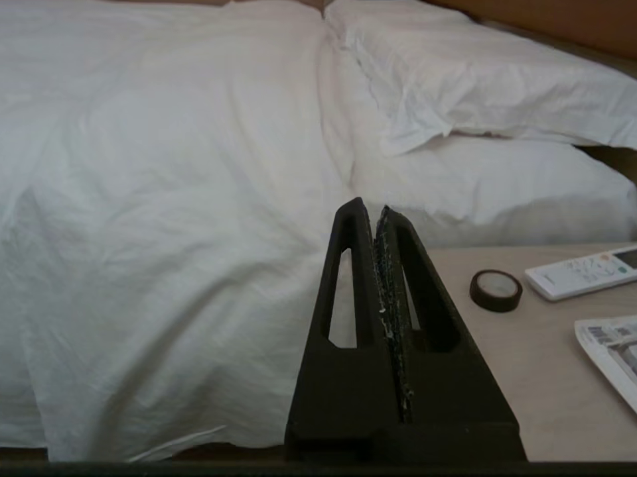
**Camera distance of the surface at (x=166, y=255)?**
48.6 centimetres

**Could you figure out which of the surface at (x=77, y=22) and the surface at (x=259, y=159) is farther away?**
The surface at (x=77, y=22)

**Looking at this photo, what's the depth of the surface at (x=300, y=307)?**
48.2 centimetres

